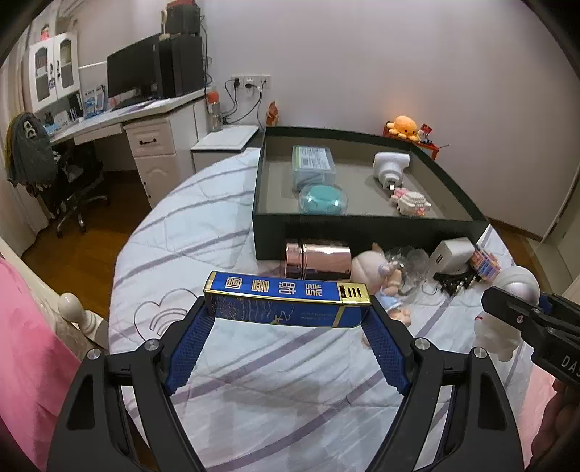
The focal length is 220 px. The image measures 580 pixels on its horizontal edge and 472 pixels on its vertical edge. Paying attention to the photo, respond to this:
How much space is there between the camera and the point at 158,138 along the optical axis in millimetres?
878

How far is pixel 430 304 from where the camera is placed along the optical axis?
17.5cm

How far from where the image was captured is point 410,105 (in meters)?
1.05

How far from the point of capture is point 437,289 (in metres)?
0.19

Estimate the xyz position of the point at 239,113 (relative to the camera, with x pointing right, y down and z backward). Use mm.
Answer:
(-288, -805, -1254)

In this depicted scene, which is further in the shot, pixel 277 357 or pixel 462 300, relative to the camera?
pixel 462 300

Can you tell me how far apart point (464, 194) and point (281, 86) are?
125.7 cm

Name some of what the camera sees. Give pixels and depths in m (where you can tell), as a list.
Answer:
- blue box (288, 301): 0.094 m
- teal round case (323, 199): 0.233 m
- clear plastic box (313, 163)
- quilted tabletop (276, 378): 0.132 m
- white plug (390, 168): 0.286 m
- black tray (363, 227): 0.184 m

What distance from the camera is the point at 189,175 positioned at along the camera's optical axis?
3.688 ft

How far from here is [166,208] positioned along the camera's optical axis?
0.26 m

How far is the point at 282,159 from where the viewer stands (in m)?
0.36

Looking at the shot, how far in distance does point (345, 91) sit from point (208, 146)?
2.816 ft

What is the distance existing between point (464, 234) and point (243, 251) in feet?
0.81

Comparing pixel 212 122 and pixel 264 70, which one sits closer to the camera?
pixel 264 70

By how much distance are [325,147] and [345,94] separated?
106.5 cm

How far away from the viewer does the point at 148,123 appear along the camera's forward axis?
0.81 meters

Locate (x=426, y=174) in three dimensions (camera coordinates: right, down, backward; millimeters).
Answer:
(241, -109, -312)
